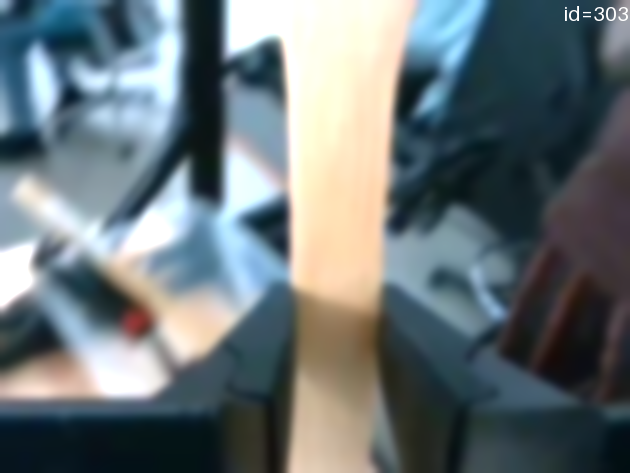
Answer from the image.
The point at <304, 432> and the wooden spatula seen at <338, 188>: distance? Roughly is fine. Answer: 58mm
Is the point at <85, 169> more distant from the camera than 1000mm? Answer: yes
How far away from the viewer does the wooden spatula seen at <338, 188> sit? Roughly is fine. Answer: 92mm
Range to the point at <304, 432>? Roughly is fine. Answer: 107mm
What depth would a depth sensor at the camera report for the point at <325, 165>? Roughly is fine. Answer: 91mm
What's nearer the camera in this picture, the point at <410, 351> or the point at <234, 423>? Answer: the point at <234, 423>
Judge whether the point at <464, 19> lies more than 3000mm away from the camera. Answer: no
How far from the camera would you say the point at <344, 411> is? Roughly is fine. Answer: 105mm
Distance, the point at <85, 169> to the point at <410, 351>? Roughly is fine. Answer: 2003mm
